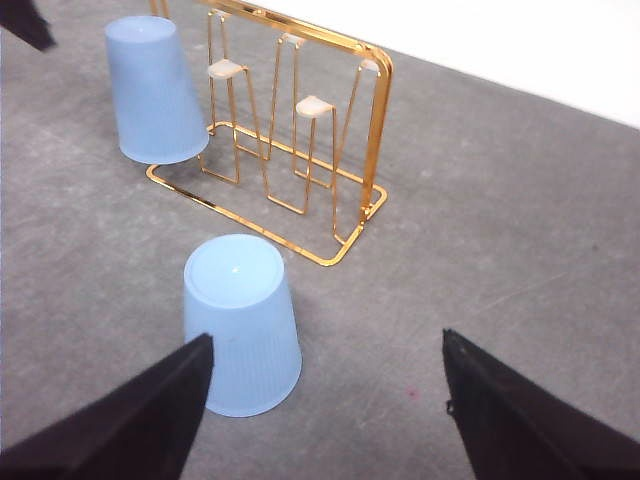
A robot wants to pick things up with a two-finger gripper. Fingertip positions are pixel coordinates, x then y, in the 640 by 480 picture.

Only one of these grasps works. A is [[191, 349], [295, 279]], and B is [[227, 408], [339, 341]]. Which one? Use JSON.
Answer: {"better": "A", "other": "misses"}

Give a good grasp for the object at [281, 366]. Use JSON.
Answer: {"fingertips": [[168, 320], [305, 301]]}

